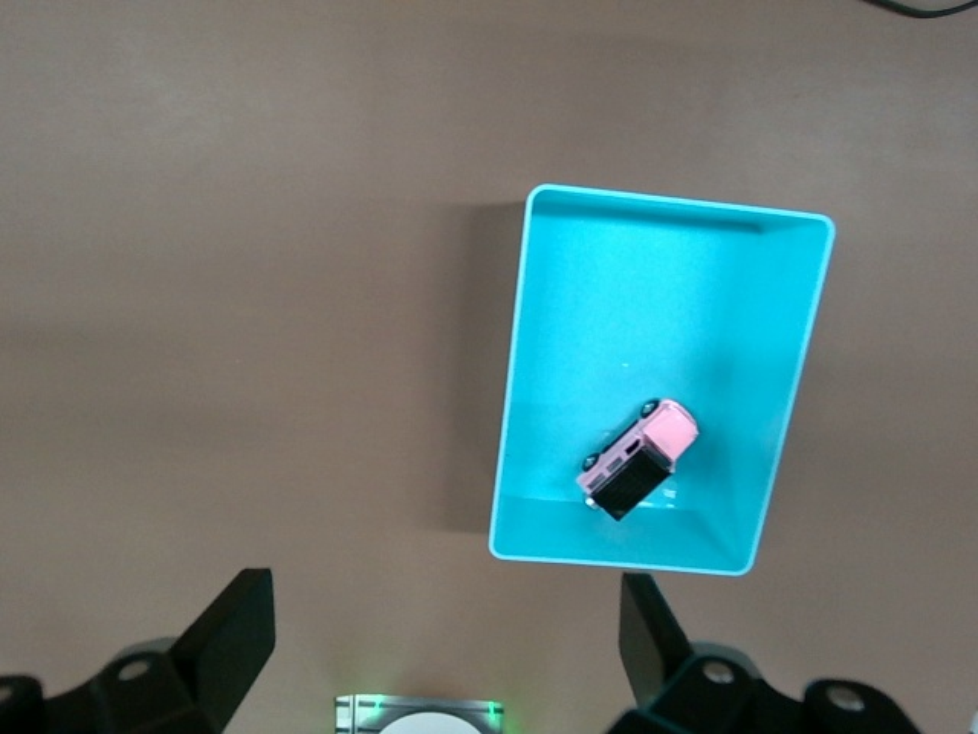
From the image, the width of the jeep seen at (641,456) is estimated at 2 inches.
The camera's distance to the jeep seen at (641,456) comes out to 21 inches.
The true length of the jeep seen at (641,456), not its pixel size, is 5 inches.
In this image, the depth of the bin seen at (656,289) is roughly 22 inches.
